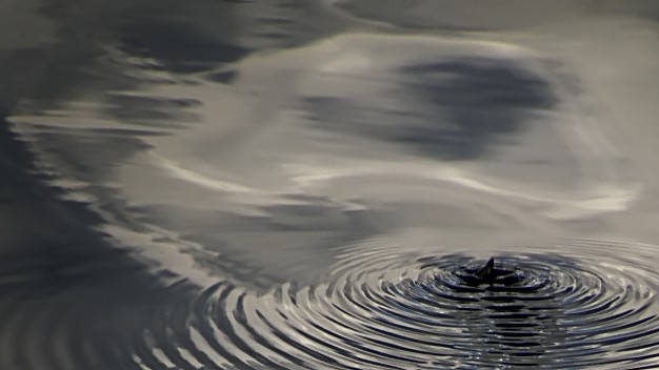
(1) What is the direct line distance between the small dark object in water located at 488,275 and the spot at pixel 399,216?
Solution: They're about 0.13 m apart.
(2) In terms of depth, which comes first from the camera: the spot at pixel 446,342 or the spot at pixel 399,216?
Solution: Going with the spot at pixel 446,342.
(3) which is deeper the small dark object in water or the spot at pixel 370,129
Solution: The spot at pixel 370,129 is the farther one.
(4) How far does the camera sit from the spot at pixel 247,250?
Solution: The depth is 1.33 m.
